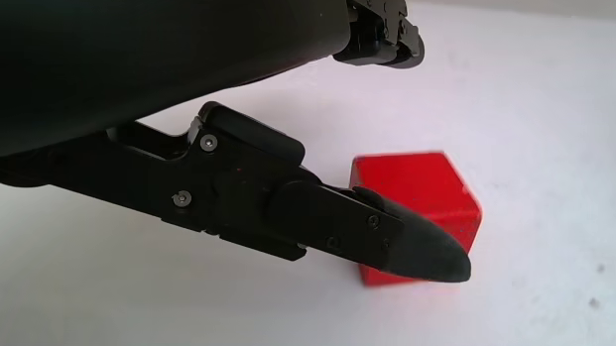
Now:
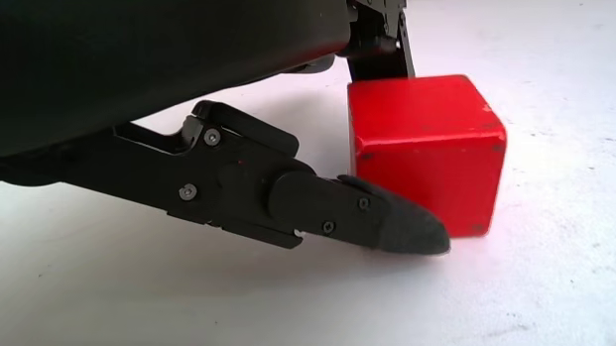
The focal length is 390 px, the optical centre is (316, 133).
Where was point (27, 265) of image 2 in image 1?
[77, 296]
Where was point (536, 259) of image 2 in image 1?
[495, 310]
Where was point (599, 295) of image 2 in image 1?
[536, 343]
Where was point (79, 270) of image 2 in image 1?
[127, 303]
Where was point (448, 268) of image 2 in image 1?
[431, 315]
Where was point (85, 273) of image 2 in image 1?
[133, 307]
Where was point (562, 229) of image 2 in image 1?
[516, 285]
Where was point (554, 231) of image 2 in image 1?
[510, 287]
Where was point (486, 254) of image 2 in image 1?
[459, 304]
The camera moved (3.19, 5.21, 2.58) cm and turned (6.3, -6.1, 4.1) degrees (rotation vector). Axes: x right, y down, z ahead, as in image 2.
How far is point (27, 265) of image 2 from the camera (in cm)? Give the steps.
Same point in image 1: (77, 296)
Lens distortion: small
With the camera's turn undone = (77, 296) rotated by (-6.3, 6.1, -4.1) degrees = (133, 353)
Disparity in x = 133 - 27 = 106 px
Pixels from centre = 133 - 316 = -183 px
Depth = (focal length × move right - pixels from centre × move ahead) / disparity = (390 × 3.19 - (-183) × 2.58) / 106 = (1244.1 - (-472.14)) / 106 = 1716.24 / 106 = 16.2 cm
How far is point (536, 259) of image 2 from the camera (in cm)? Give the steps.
Same point in image 1: (495, 310)
Lens distortion: small
With the camera's turn undone = (495, 310) rotated by (-6.3, 6.1, -4.1) degrees = (577, 361)
Disparity in y = 361 - 259 = 102 px
Pixels from centre = 361 - 133 = 228 px
Depth = (focal length × move down - pixels from centre × move ahead) / disparity = (390 × 5.21 - 228 × 2.58) / 102 = (2031.9 - 588.24) / 102 = 1443.66 / 102 = 14.2 cm
